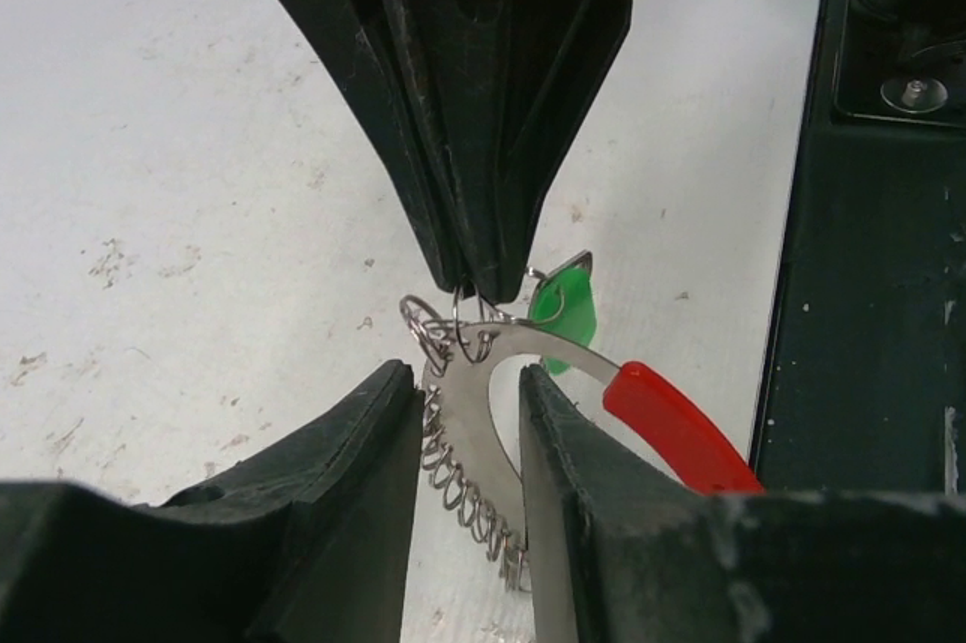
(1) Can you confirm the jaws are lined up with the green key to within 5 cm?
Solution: Yes.
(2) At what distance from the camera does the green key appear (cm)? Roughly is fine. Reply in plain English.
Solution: The range from the camera to the green key is 17 cm.
